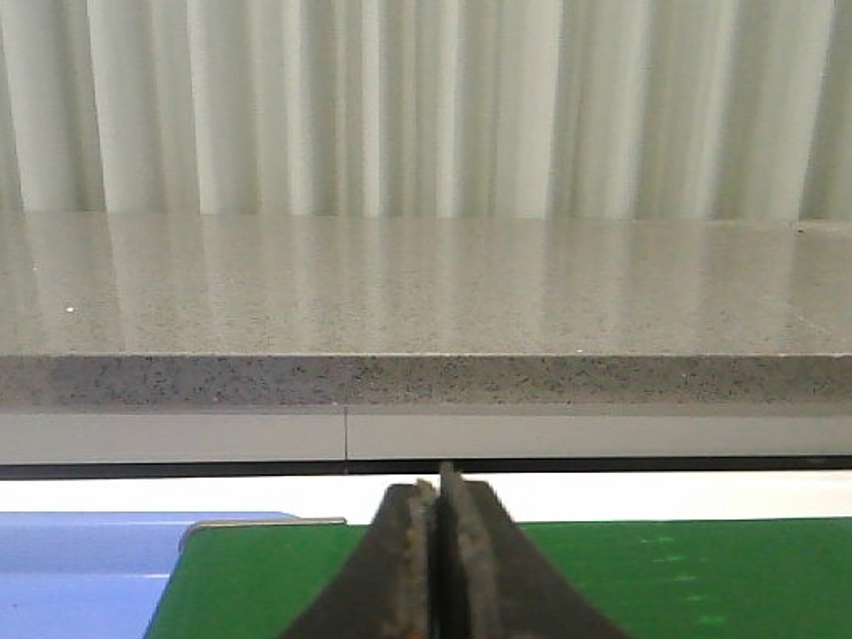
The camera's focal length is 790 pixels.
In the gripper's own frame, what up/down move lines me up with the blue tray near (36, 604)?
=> Down 20.8 cm.
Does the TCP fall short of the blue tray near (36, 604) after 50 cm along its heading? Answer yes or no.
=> No.
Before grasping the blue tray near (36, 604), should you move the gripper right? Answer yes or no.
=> No.
